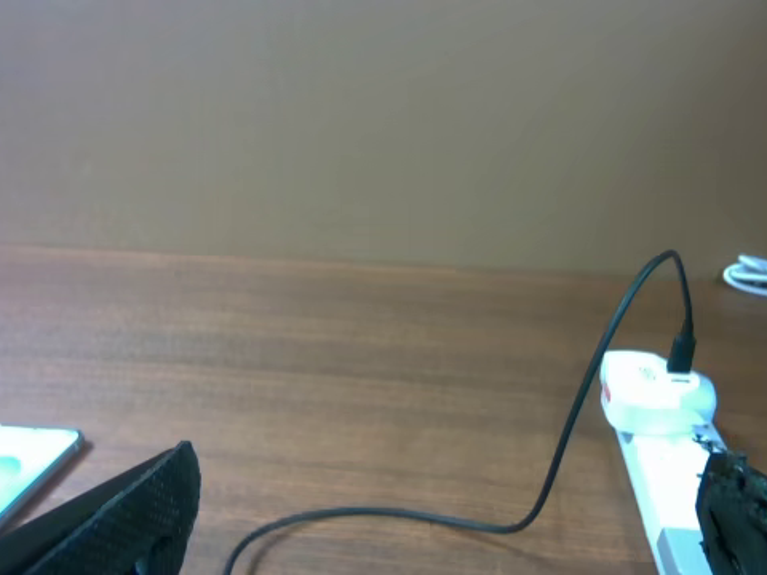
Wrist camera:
Do you know how far the fingertips are from the phone at (13, 457)? Measure in millimeters. Answer: Around 370 mm, I'd say.
